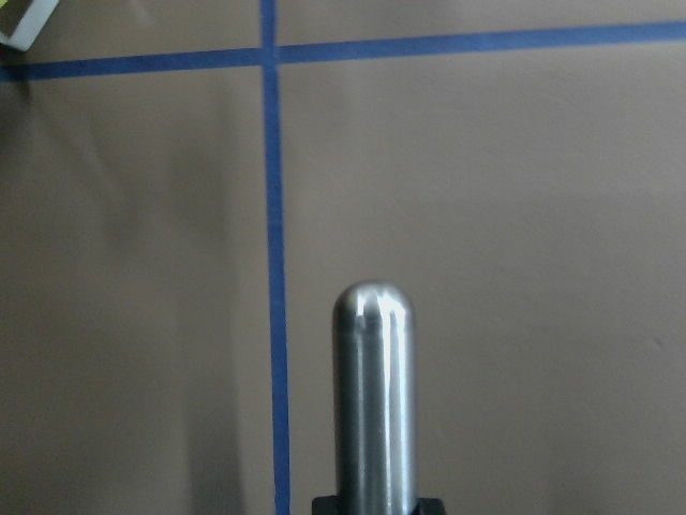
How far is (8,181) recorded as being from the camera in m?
0.30

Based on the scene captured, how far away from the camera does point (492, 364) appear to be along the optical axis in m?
0.28

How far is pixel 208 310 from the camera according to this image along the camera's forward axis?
29.3 centimetres

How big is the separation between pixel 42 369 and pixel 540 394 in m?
0.30

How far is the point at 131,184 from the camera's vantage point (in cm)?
29.5

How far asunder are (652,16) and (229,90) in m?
0.23

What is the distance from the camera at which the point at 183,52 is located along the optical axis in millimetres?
285

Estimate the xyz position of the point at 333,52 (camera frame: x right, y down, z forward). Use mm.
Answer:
(-5, -114, 274)

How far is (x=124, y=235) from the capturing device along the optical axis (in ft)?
0.97

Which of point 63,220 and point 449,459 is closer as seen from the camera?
point 449,459

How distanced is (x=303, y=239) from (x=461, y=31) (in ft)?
0.46

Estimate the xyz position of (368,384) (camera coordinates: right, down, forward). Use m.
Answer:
(0.007, 0.034, 0.135)

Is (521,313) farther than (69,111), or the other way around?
(69,111)

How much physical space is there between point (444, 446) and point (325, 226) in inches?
5.54

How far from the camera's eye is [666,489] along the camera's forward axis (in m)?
0.27

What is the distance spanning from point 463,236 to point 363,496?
170 mm

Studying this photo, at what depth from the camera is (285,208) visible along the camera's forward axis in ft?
0.93

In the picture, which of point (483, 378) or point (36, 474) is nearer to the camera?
point (483, 378)

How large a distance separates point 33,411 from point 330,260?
21.3 cm

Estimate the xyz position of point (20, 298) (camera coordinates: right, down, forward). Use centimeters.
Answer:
(-20.1, 2.4, 30.9)

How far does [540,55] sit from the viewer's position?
261 mm
